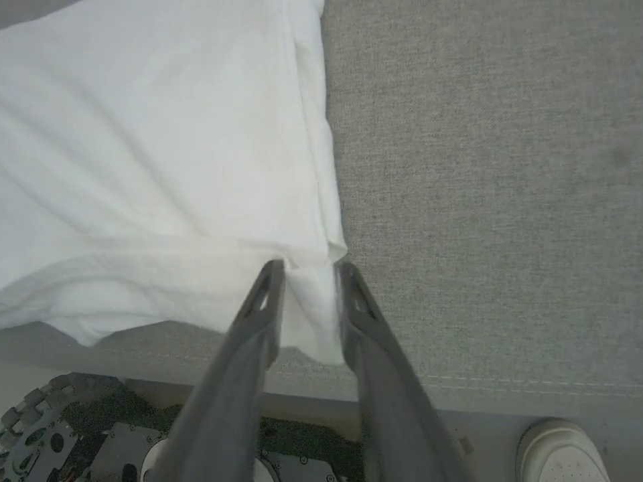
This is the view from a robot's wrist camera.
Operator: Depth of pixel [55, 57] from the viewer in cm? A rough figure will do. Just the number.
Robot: 17
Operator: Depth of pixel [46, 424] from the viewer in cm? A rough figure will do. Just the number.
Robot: 39
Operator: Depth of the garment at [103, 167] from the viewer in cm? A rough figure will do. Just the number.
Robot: 16
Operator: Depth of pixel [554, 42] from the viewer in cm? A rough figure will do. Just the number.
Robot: 14
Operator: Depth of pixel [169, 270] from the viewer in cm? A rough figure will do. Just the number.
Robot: 14
